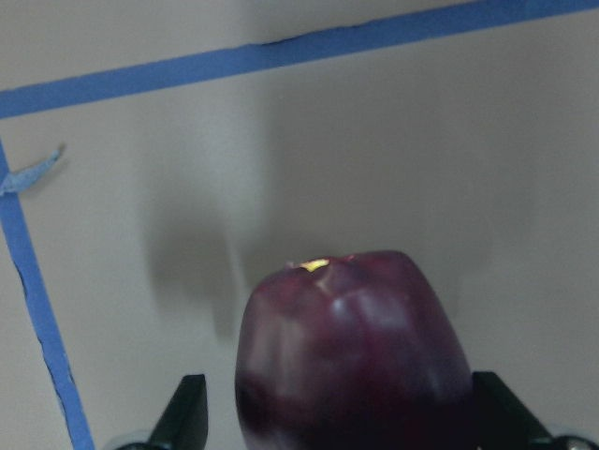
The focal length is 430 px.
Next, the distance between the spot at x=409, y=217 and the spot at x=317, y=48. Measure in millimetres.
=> 69
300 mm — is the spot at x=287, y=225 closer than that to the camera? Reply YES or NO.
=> YES
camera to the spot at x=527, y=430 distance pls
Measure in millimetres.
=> 110
